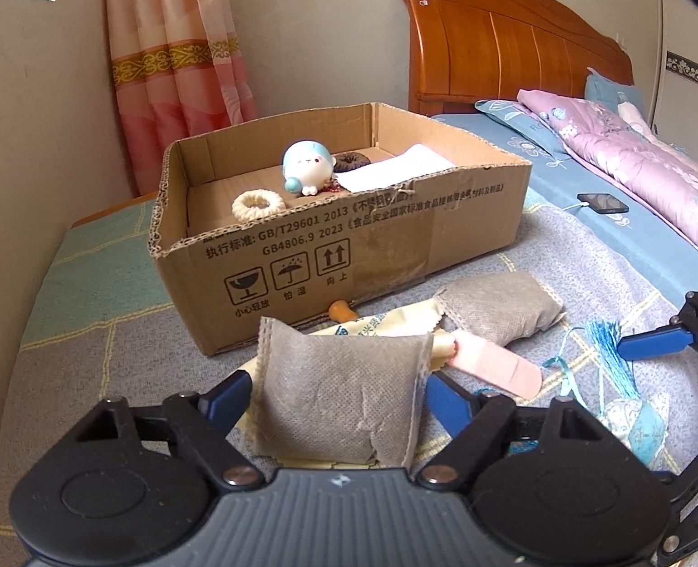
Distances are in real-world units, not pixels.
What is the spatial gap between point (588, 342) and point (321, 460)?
0.185m

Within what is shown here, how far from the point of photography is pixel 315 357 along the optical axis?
0.141 metres

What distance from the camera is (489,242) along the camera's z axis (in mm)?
238

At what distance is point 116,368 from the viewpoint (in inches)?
6.82

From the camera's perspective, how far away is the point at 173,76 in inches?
22.03

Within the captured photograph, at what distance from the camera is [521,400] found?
0.159 m

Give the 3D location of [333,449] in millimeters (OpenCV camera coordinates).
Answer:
(-6, 71, 133)

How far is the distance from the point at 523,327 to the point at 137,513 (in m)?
0.192

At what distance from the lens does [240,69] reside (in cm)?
73.3

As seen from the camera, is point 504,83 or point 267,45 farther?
point 504,83

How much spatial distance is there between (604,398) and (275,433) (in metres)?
0.187

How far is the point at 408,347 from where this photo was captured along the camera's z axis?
146 millimetres

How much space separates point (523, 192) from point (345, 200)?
14.6cm

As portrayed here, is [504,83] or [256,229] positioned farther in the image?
[504,83]

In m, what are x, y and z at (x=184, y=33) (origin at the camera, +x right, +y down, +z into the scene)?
(-0.344, -0.541, 0.511)

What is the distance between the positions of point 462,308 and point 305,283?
0.095 meters

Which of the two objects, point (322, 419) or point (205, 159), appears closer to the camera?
point (322, 419)

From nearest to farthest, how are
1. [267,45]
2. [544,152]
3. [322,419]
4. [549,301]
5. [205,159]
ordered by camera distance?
[322,419]
[549,301]
[205,159]
[544,152]
[267,45]

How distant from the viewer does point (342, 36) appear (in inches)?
37.79

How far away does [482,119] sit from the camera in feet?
3.409

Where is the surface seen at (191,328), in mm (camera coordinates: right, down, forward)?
(-82, 23, 162)

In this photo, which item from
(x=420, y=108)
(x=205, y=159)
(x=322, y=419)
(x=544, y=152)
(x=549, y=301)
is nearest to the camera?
(x=322, y=419)

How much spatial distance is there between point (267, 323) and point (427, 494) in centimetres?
11.4
